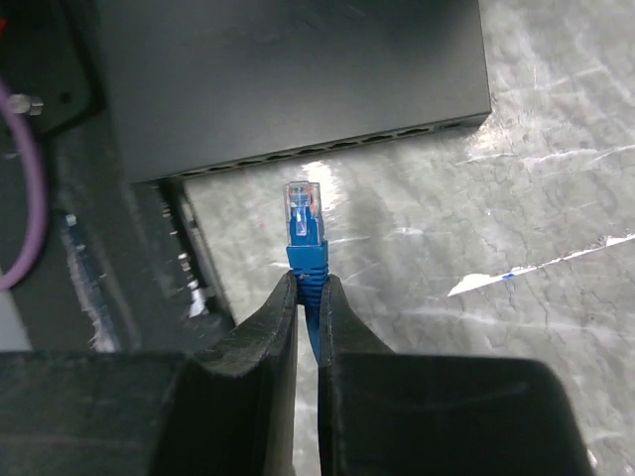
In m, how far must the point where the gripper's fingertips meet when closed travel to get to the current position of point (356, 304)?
0.042

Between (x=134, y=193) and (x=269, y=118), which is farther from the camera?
(x=134, y=193)

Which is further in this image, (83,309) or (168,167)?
(83,309)

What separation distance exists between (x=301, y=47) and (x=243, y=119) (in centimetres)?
3.7

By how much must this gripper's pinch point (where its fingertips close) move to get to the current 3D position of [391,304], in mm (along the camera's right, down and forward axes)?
(36, 13, 30)

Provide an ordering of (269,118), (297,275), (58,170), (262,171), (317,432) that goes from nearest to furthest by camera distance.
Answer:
1. (317,432)
2. (297,275)
3. (269,118)
4. (262,171)
5. (58,170)

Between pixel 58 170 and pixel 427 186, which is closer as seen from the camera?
pixel 427 186

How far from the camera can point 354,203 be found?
17.9 cm

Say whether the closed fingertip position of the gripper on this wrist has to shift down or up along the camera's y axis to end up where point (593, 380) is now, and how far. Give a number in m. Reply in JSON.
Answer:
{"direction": "down", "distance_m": 0.042}

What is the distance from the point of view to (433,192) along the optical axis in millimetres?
170

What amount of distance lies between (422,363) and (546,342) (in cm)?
16.0

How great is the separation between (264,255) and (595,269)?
144mm

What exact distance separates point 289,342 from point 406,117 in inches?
3.94

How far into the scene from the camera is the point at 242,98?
16.2cm

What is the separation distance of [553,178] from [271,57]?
12.4 cm

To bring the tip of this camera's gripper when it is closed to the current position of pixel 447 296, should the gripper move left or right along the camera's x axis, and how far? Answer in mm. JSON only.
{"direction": "right", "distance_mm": 60}

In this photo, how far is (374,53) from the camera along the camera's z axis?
0.147 meters

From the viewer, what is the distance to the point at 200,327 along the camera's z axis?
203mm

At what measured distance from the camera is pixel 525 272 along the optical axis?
163mm

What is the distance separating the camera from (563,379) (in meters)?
0.164

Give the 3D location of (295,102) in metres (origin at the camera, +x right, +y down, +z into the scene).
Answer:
(-0.012, -0.054, 0.157)

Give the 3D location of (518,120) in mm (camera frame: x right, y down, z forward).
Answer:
(79, -47, 159)

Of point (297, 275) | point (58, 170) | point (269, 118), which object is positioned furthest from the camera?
point (58, 170)

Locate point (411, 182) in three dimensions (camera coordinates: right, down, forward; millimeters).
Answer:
(38, -23, 171)

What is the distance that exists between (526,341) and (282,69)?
0.502ft

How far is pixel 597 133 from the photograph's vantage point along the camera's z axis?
15.2 cm

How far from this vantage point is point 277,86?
0.158m
